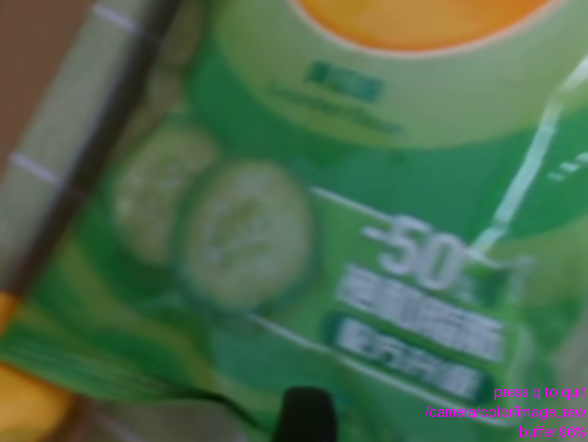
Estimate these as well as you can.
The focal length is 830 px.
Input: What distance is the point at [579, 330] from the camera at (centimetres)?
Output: 20.8
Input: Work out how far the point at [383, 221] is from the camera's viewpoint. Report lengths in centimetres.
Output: 16.7
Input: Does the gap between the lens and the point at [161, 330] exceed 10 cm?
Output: yes
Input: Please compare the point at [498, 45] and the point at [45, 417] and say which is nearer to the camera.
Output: point at [498, 45]
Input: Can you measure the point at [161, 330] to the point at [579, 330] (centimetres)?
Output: 10.3
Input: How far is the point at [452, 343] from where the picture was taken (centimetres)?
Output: 16.4
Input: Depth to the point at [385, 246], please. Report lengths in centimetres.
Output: 16.7
